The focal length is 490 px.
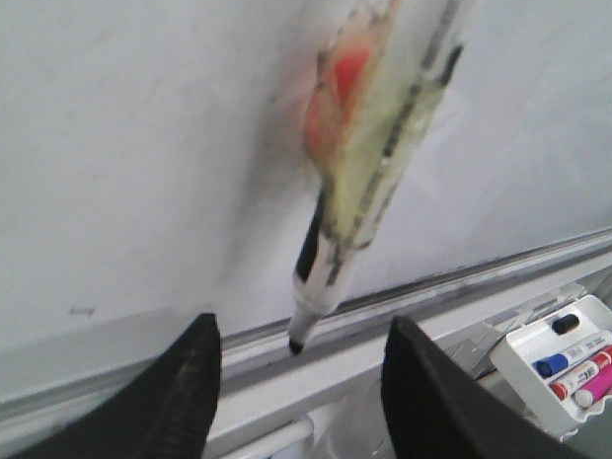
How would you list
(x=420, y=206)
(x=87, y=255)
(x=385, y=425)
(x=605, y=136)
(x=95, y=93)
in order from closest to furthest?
(x=95, y=93) < (x=87, y=255) < (x=420, y=206) < (x=605, y=136) < (x=385, y=425)

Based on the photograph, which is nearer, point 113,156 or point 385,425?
point 113,156

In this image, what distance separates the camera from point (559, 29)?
145mm

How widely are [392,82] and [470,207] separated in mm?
121

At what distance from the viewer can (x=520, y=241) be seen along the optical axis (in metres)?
0.263

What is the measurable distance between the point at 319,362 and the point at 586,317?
1.462ft

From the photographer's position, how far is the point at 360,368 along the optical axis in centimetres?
23.9

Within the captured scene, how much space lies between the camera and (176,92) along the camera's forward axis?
0.088 m

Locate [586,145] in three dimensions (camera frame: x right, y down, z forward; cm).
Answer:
(12.8, -3.8, 22.3)

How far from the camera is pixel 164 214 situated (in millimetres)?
106

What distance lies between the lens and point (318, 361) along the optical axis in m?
0.227

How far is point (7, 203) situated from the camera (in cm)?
8.5

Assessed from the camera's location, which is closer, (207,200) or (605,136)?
(207,200)

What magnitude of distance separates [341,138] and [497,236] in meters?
0.165

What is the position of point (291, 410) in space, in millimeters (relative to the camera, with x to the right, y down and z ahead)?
(-6, 79, 218)

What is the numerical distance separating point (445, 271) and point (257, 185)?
13.9cm

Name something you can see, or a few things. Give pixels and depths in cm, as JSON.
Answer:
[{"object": "white tray", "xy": [563, 363], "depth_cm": 46.0}]

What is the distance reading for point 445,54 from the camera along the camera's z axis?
0.084 metres
